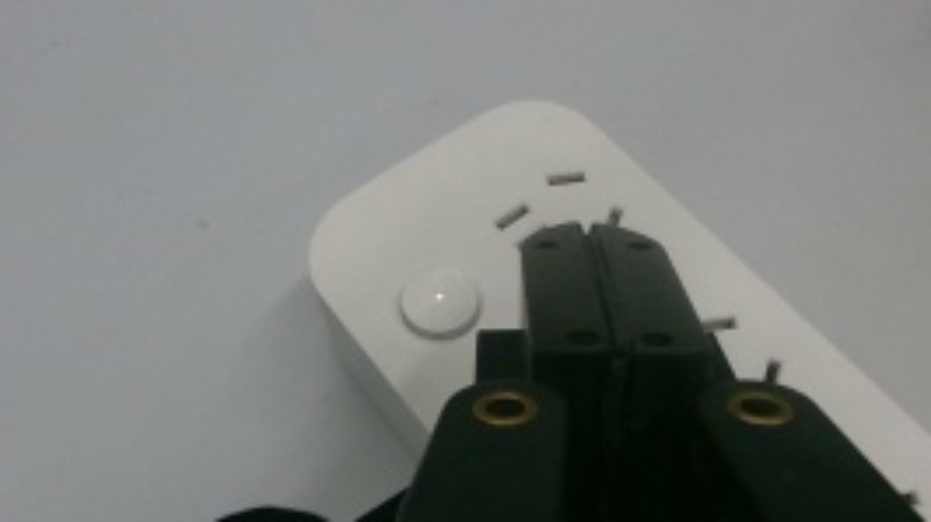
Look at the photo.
Edge to edge, the round button seen at (435,299) spans 1.4 cm.
The round button seen at (435,299) is at a depth of 14.2 cm.
